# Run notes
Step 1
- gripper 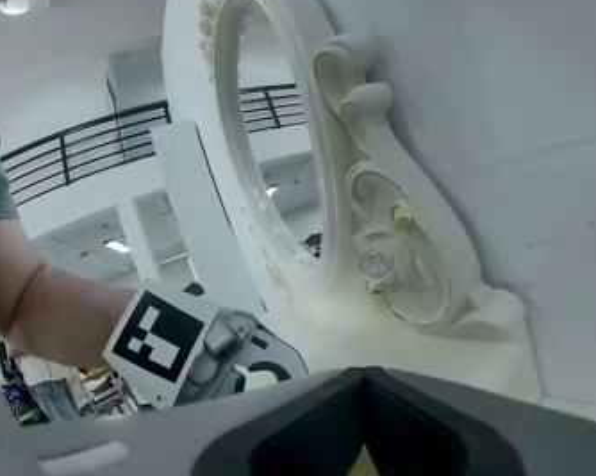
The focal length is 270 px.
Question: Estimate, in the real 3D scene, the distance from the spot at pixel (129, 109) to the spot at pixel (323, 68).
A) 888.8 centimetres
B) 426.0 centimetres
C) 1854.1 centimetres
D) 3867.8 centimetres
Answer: B) 426.0 centimetres

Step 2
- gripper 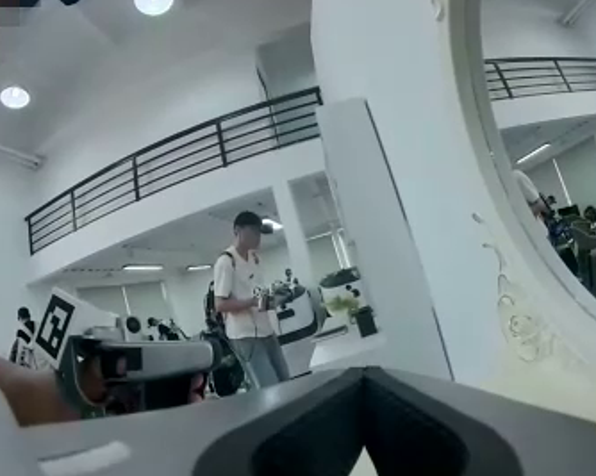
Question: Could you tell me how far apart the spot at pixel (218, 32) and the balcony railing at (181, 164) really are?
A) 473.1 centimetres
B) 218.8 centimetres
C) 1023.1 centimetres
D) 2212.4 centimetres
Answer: B) 218.8 centimetres

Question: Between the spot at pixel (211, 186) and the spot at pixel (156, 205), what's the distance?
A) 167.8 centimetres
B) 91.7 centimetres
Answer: B) 91.7 centimetres

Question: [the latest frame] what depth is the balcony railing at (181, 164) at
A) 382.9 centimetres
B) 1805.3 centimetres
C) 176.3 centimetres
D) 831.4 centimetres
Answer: A) 382.9 centimetres

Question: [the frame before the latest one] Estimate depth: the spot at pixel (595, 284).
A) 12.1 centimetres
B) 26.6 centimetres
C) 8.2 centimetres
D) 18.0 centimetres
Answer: A) 12.1 centimetres

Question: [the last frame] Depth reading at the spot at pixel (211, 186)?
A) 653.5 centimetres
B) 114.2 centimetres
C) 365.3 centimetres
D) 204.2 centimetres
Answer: C) 365.3 centimetres

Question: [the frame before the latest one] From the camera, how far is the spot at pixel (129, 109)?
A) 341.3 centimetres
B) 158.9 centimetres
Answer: A) 341.3 centimetres

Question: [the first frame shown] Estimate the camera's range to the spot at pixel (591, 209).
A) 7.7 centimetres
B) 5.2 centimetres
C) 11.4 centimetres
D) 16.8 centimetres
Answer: C) 11.4 centimetres

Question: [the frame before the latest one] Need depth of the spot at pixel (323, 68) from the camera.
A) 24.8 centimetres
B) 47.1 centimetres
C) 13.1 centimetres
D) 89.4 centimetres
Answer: A) 24.8 centimetres

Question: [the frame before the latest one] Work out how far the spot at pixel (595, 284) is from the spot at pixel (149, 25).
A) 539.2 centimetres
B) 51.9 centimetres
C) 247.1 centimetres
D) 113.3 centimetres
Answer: A) 539.2 centimetres

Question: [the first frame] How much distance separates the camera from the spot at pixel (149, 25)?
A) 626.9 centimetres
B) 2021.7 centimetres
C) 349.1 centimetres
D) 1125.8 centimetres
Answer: C) 349.1 centimetres

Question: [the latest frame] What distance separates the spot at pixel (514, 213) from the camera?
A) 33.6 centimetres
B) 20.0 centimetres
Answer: A) 33.6 centimetres

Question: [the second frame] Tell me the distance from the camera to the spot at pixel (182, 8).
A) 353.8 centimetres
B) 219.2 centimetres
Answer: A) 353.8 centimetres

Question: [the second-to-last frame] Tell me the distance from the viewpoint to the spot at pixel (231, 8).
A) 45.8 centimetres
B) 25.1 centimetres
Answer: A) 45.8 centimetres

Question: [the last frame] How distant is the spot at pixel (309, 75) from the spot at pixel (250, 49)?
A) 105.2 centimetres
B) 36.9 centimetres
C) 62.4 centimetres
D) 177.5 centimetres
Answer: A) 105.2 centimetres

